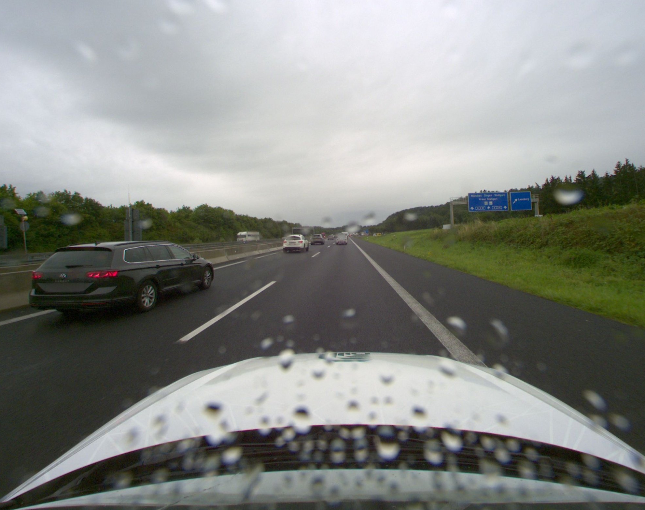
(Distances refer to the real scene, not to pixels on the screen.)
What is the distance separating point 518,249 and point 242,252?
1746cm

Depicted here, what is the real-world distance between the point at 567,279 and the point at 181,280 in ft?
35.2

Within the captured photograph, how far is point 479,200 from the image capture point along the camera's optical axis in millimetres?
65598

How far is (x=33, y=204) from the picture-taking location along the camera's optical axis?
63.8 m

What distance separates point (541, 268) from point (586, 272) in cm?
206

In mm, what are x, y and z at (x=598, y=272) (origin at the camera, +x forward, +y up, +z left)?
(9565, -554, -8774)

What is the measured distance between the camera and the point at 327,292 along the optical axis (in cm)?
855

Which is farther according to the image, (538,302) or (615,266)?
(615,266)

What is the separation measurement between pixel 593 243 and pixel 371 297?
10.1 m

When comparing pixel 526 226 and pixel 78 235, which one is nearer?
pixel 526 226

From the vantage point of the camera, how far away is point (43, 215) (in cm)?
6095

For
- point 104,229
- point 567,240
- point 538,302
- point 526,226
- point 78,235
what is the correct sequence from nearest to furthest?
point 538,302, point 567,240, point 526,226, point 78,235, point 104,229

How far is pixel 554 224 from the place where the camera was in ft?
48.5

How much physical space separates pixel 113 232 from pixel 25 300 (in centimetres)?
8228

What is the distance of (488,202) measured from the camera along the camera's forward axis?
65586 millimetres

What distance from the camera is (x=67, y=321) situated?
610 centimetres

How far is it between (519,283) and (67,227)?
253 feet

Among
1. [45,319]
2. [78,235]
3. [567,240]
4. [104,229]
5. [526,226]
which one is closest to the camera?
[45,319]

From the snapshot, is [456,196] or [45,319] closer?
[45,319]

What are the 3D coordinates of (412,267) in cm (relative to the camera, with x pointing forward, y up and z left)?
(1442, -53, -418)

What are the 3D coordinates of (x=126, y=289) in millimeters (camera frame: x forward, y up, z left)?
(6290, -628, 3689)

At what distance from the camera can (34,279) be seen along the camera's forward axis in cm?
518

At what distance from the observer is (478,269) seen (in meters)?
12.4
